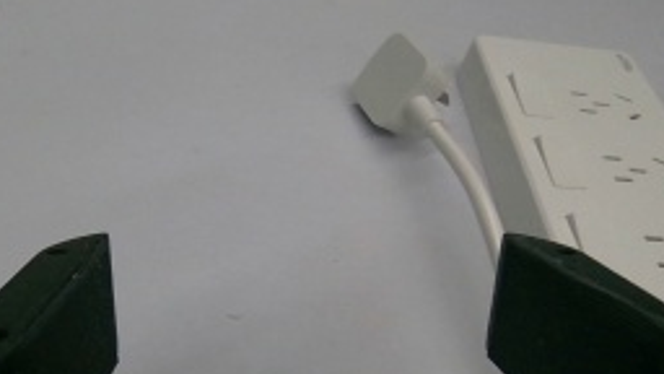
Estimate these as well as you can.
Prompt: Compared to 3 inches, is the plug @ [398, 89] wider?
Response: nope

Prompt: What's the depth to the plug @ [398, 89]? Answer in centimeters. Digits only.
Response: 25.1

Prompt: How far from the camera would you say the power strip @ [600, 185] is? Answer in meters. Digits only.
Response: 0.225

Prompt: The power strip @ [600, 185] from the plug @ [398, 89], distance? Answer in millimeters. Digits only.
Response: 92

